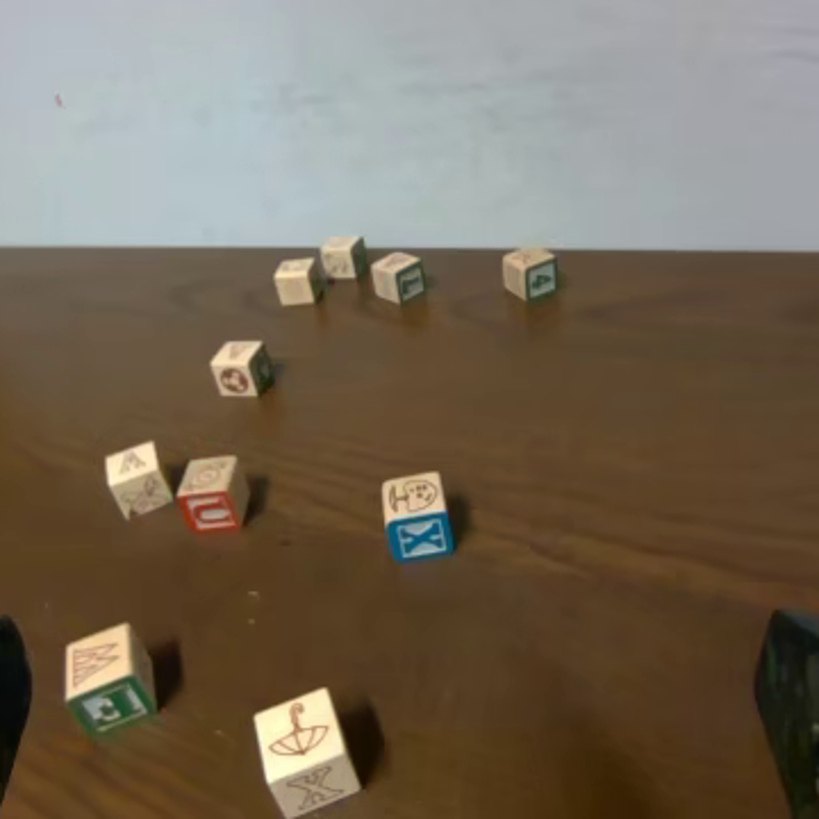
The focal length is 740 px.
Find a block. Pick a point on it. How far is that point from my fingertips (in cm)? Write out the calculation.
Where the fingertips would meet: pixel (376, 677), depth: about 9.5 cm
Block: pixel (310, 774), depth: about 26.6 cm
Forward = object depth - fingertip depth = 26.6 - 9.5 = 17.1 cm
Right of the fingertips: about -2.4 cm
Down from the fingertips: about 9.8 cm
Straight-line distance = sqrt(forward^2 + right^2 + down^2) = sqrt(17.1^2 + (-2.4)^2 + 9.8^2) = 19.9 cm
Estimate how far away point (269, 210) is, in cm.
72.1
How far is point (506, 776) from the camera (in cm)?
27.5
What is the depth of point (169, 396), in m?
0.544
